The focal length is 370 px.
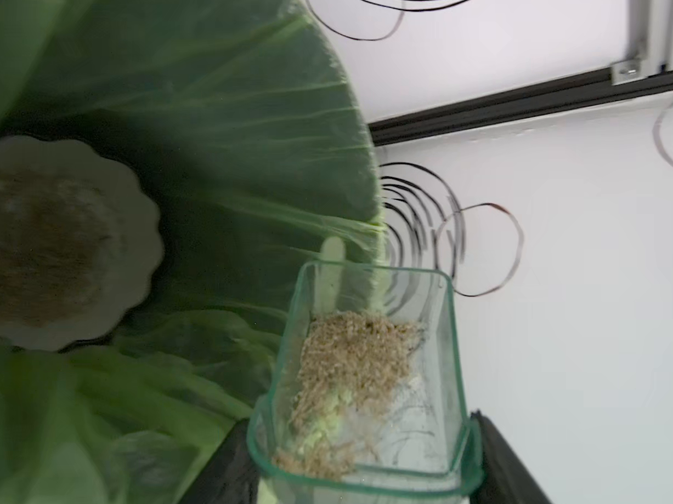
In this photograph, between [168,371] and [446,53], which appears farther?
[446,53]

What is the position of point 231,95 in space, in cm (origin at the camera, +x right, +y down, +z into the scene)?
(-5.9, -8.5, 21.1)

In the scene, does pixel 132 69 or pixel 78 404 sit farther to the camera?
pixel 132 69

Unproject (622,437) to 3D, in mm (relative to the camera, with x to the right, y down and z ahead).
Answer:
(273, 164, 342)

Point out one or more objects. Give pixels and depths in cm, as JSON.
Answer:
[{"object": "pale scalloped dish", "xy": [45, 240], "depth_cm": 28.5}, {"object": "green-bagged bin", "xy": [188, 69], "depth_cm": 19.9}]

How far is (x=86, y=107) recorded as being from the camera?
0.241 meters

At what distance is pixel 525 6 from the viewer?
372 millimetres

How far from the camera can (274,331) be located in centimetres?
21.6

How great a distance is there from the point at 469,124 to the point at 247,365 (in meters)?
0.466

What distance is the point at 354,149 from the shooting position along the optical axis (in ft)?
0.688

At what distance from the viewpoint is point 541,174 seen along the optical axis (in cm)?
45.7

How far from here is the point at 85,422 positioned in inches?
5.00

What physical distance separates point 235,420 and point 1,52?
0.456ft

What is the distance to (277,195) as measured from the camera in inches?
9.71

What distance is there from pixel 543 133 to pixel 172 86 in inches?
18.05

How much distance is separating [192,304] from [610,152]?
18.82 inches

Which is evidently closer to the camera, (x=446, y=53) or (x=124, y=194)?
(x=124, y=194)

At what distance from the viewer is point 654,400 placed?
334 millimetres
